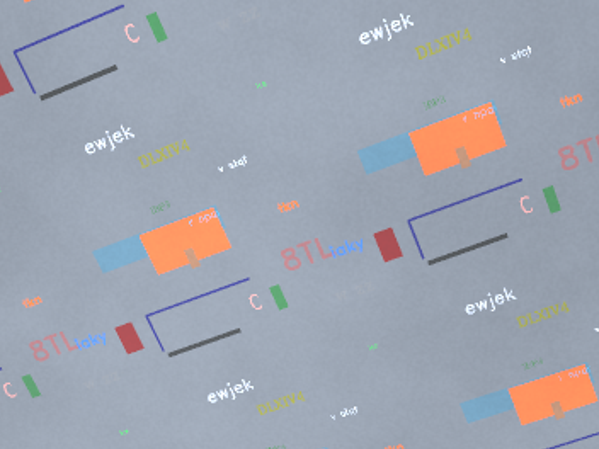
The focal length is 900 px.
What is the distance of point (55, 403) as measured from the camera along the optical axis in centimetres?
19.3

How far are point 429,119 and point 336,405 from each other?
0.205 feet

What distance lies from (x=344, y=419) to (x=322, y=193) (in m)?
0.049

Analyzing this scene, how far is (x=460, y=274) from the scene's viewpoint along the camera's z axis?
0.570 feet

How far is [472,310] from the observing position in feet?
0.576

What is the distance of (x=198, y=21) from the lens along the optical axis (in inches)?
6.51

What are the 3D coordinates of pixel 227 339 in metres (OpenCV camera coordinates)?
(-0.015, 0.023, 0.184)

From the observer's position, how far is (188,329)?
0.604 ft

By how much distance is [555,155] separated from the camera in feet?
0.540

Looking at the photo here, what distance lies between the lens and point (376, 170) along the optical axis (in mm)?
170

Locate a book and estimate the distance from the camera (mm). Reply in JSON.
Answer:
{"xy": [274, 230], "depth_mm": 176}

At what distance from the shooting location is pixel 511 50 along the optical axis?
0.160 meters

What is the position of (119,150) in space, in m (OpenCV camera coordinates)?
(-0.034, -0.014, 0.174)
